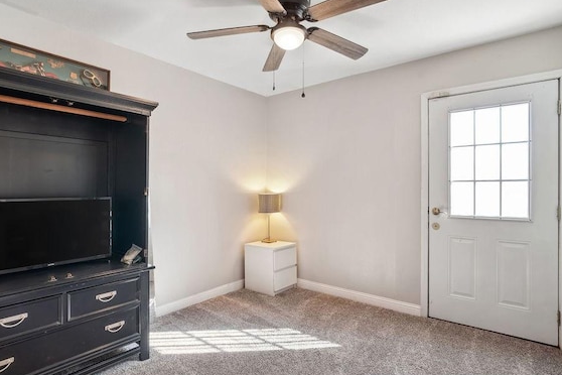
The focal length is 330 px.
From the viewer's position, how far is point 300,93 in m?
4.17

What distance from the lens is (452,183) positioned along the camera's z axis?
9.88 ft

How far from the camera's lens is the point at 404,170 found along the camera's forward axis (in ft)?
10.9

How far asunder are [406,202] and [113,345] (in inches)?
110

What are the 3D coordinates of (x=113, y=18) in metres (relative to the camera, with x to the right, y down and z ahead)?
(-1.26, -1.27, 2.50)

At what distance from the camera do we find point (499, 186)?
277cm

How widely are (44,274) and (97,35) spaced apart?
6.33 feet

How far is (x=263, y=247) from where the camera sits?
392 cm

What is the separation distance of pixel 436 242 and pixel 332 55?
6.66ft

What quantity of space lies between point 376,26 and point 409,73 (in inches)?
35.5

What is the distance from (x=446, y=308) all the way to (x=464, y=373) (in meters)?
0.88

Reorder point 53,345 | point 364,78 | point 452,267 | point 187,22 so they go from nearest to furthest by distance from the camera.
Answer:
point 53,345 < point 187,22 < point 452,267 < point 364,78

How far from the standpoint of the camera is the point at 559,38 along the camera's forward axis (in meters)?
2.50

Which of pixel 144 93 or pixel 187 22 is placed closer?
pixel 187 22

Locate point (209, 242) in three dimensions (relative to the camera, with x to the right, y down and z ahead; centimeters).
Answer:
(-80, 62, 377)

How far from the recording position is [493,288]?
2.80 meters

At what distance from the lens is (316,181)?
4017 millimetres

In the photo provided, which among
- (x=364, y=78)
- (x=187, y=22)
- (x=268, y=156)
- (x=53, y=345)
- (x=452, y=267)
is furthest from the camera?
(x=268, y=156)

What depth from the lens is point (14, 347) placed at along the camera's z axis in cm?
194

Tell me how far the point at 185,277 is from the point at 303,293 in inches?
53.9

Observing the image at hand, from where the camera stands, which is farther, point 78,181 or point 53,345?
point 78,181

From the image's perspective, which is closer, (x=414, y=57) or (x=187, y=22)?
(x=187, y=22)

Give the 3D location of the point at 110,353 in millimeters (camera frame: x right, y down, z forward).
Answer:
(-1236, 1203, 2429)
